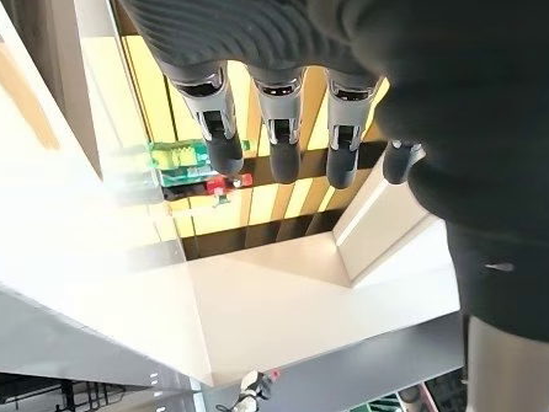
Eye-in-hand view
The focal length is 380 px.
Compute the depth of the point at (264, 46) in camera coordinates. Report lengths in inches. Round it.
4 inches
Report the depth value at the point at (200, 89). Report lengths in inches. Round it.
5 inches
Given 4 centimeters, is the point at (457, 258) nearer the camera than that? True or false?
false
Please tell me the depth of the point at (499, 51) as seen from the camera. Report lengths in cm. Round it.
5 centimeters
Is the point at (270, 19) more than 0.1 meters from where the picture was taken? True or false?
false
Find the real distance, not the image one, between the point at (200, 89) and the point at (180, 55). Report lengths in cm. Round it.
3 centimeters
